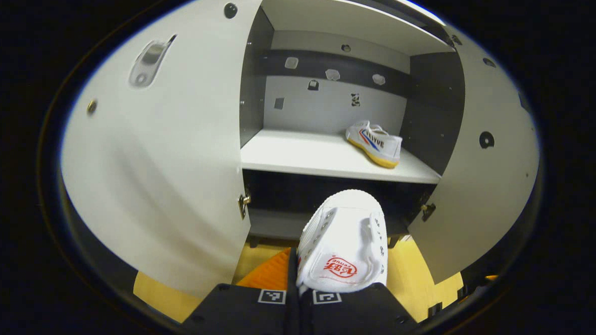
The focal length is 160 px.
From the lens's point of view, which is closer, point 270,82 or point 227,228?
point 227,228

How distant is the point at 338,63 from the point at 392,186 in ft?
1.639

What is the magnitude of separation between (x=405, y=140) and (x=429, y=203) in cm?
25.6

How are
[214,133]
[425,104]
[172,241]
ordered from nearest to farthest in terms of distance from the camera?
[172,241]
[214,133]
[425,104]

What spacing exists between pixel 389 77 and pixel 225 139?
1.750ft

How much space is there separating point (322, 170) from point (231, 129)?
0.169 m

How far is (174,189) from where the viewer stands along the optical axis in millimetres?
115

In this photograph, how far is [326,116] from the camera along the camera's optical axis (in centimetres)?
47.8

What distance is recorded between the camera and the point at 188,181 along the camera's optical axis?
0.137 metres

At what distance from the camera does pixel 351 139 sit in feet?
1.379

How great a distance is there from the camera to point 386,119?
46.9cm

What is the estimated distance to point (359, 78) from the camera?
405 mm

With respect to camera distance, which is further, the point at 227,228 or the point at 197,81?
the point at 227,228

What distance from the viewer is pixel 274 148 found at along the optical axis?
33.4 centimetres

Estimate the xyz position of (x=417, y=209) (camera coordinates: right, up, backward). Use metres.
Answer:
(0.331, -0.129, -0.339)

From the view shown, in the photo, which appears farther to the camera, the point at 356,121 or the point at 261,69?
the point at 356,121

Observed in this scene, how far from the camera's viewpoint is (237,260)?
27.8 centimetres

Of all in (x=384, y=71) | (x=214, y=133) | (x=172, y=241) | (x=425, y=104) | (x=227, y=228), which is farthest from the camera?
(x=384, y=71)

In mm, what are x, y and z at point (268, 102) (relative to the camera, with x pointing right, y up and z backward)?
(-93, 231, -457)

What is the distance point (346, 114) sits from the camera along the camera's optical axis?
0.471m

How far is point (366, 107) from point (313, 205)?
38.6 cm

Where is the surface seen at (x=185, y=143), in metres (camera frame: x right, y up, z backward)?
(-0.108, 0.027, -0.125)

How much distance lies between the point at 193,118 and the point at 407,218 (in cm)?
54.7
